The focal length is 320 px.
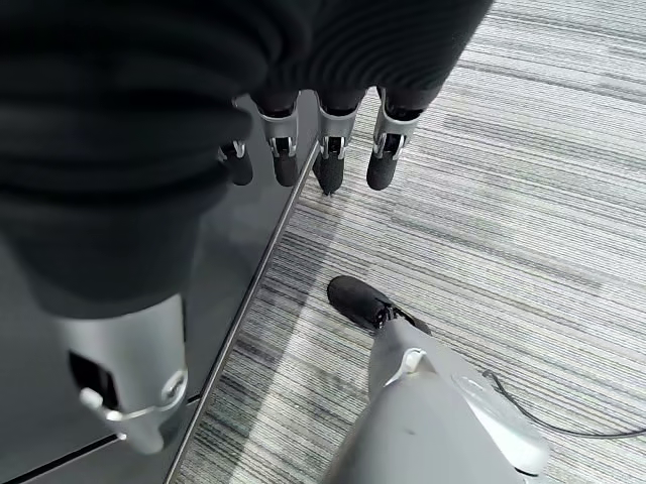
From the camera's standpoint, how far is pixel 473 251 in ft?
1.787

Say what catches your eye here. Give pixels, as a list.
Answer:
- striped floor [524,202]

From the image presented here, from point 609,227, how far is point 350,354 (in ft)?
1.520

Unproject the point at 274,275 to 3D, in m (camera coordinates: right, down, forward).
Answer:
(-0.062, 0.036, 0.617)

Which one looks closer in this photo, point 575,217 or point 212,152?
point 212,152

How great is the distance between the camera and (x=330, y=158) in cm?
17.2

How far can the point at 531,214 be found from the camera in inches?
21.17

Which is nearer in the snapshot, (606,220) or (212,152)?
(212,152)

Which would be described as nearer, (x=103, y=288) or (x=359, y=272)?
(x=103, y=288)

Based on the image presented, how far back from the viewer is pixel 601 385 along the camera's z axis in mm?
471

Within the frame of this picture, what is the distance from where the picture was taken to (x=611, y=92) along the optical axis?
1.791 feet

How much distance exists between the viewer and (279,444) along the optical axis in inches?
21.66

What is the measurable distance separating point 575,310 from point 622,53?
0.470m

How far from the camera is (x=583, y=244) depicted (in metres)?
0.512

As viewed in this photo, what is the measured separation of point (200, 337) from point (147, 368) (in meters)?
0.226

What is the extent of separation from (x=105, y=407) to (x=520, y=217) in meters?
0.622

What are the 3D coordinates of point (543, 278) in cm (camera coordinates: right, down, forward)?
(38.1, 3.4, 51.4)

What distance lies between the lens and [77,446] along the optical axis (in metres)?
0.207
